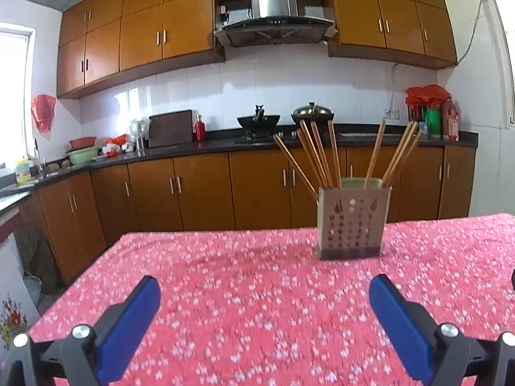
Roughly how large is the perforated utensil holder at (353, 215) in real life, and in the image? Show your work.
Physical size ≈ 15.5 cm
Edges: (354, 178), (354, 258)
Size in the image = 258 - 178 = 80 px
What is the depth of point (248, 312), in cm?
33.9
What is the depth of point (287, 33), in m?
1.572
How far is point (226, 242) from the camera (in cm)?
56.3
